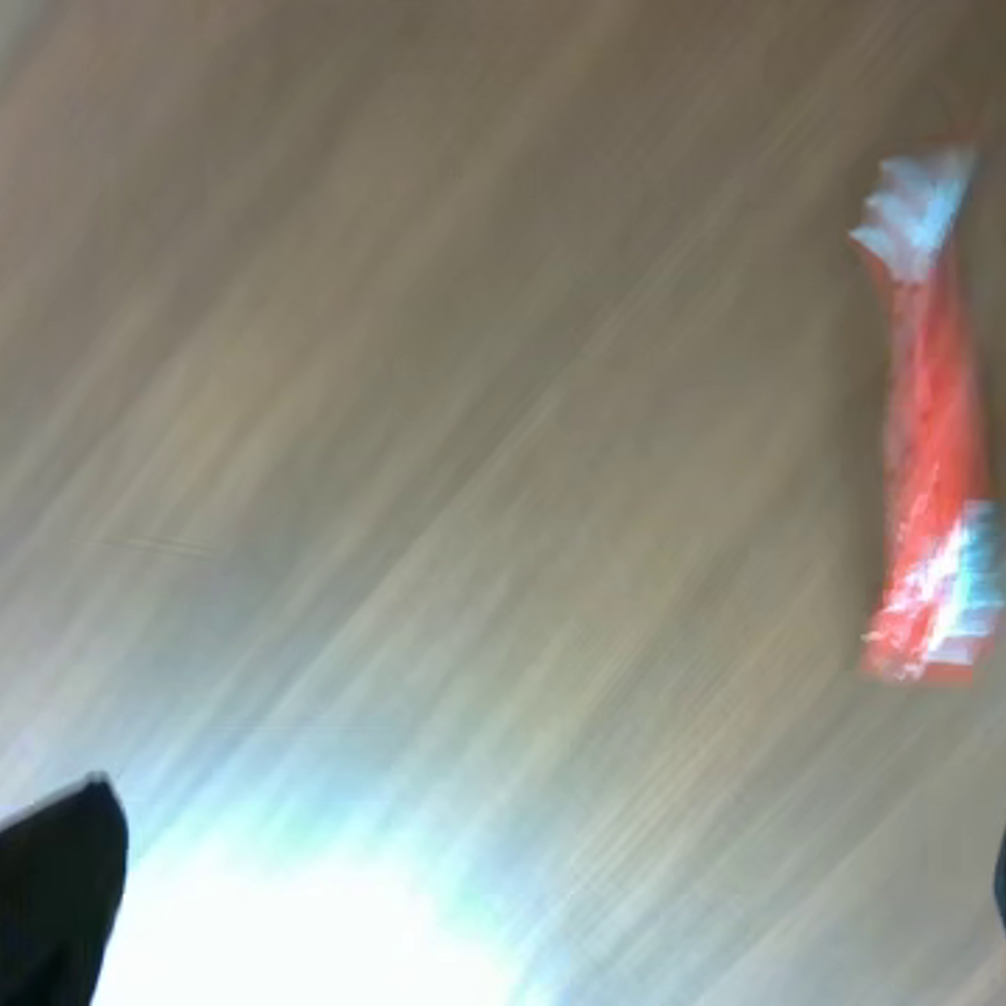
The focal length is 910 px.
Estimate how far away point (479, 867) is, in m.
0.31
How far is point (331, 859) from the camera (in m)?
0.32
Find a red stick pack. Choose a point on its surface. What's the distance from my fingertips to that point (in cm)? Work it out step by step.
Where the fingertips would meet: at (559, 833), depth ~ 9.5 cm
Red stick pack: at (934, 618), depth ~ 27.0 cm
Ahead = object depth - fingertip depth = 27.0 - 9.5 = 17.5 cm
Right of the fingertips ~ 11.2 cm
Down from the fingertips ~ 0.1 cm
Distance = sqrt(ahead**2 + right**2 + down**2) = sqrt(17.5**2 + 11.2**2 + 0.1**2) = 20.8 cm
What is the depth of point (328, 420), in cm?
32.7
